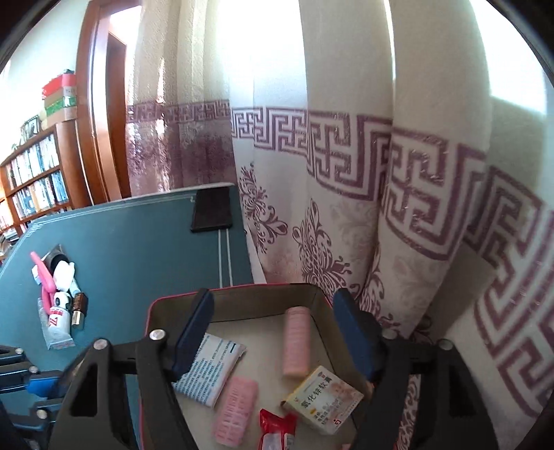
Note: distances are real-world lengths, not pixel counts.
### Any idea how far point (x=223, y=120) is from point (x=224, y=96)?
roughly 63 millimeters

### depth of point (x=223, y=120)
roughly 449 millimeters

### I want to know how far point (x=224, y=96) is from the camera.
roughly 414 millimeters

### Find the real distance, not the image one, between point (x=280, y=305) and point (x=189, y=380).
roughly 130 millimeters

### How far is point (x=347, y=303) from me, looking through this camera?
roughly 95 millimeters

### Depth reading at point (x=282, y=279)?
roughly 295 millimeters

### How far is point (x=347, y=303) located from point (x=282, y=279)?
roughly 204 millimeters

